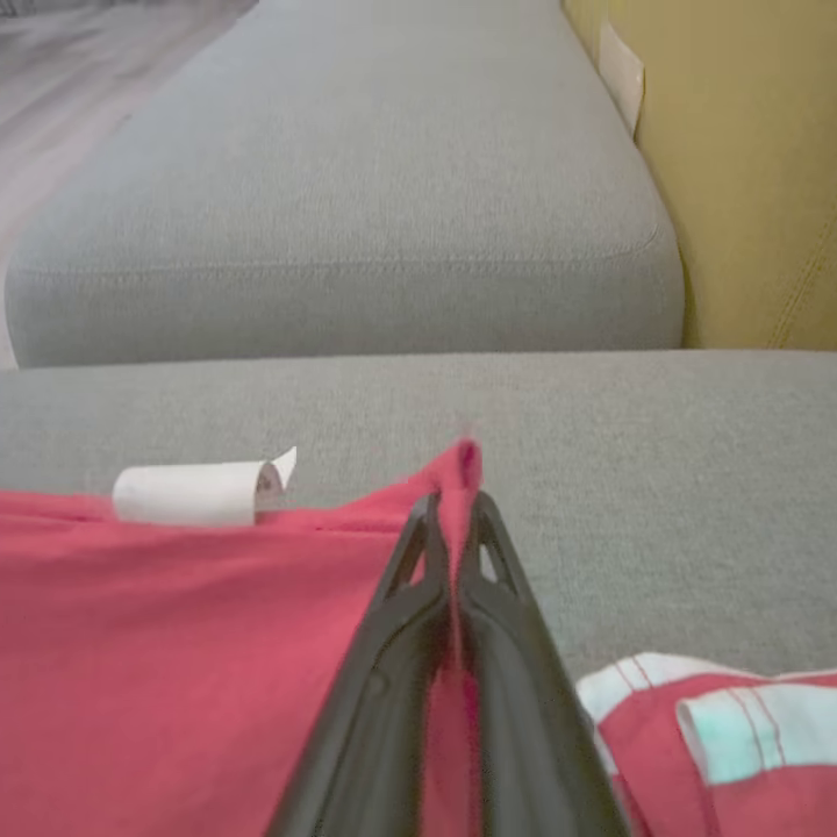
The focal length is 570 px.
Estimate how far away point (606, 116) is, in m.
0.568
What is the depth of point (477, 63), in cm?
63.4
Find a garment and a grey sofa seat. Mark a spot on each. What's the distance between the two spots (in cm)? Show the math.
Garment: at (4, 664), depth ≈ 15.0 cm
Grey sofa seat: at (370, 193), depth ≈ 43.9 cm
Offset in the image plane ≈ 26.9 cm
Depth offset = 43.9 - 15.0 = 28.9 cm
Distance = sqrt(offset in the image plane^2 + depth offset^2) = sqrt(26.9^2 + 28.9^2) = 39.5 cm
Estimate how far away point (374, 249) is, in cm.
41.6
